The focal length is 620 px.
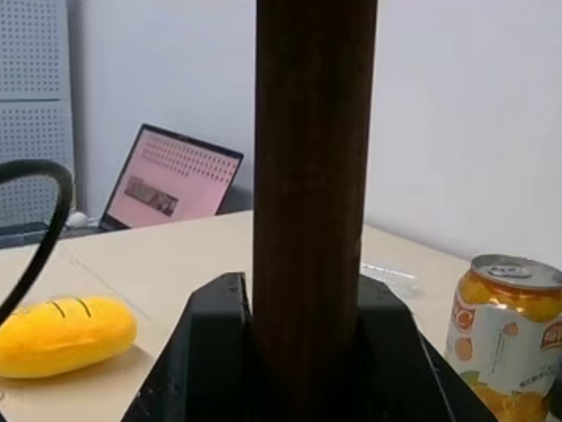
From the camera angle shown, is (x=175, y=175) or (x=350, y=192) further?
(x=175, y=175)

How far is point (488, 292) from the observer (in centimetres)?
37.6

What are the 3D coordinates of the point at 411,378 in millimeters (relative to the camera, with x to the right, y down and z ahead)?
(14, 18, 68)

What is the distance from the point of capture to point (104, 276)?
2.041 ft

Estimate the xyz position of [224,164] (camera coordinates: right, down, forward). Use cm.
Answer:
(-9.3, -7.6, 103.6)

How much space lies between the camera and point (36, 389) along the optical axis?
41.2cm

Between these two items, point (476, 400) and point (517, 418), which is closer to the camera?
point (476, 400)

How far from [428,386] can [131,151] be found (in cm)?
121.5

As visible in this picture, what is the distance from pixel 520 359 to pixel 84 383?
0.930 feet

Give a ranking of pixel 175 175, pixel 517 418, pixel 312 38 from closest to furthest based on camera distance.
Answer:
1. pixel 312 38
2. pixel 517 418
3. pixel 175 175

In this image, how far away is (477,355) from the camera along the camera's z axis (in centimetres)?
37.8

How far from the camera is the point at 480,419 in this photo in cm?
6.6

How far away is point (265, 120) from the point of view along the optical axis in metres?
0.068

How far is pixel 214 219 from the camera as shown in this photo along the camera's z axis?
2.755 feet

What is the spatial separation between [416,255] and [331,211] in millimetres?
686

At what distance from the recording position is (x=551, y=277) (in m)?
0.380

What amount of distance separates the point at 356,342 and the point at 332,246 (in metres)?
0.014

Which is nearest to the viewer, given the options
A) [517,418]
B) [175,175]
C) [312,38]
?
[312,38]

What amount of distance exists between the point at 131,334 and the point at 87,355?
3.8cm

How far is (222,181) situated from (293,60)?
965 millimetres

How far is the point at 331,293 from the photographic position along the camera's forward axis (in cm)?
7.0

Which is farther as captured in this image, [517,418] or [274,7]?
[517,418]

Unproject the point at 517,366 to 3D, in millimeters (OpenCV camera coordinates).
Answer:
(136, 90, 369)
